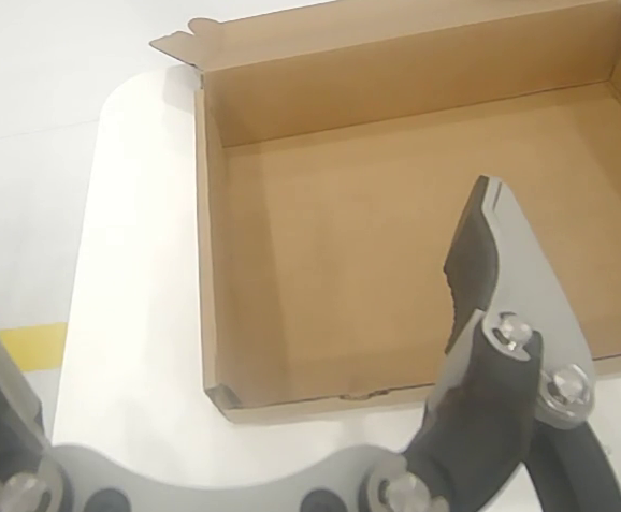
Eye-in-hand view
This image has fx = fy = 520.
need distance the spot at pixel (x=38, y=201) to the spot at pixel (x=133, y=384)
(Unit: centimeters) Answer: 120
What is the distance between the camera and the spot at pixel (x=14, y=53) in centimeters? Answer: 164
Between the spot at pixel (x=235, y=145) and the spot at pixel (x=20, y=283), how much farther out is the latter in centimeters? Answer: 80
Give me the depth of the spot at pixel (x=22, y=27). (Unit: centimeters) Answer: 172
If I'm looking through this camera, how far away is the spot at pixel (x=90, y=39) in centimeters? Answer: 164
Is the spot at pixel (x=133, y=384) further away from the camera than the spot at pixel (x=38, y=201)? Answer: no
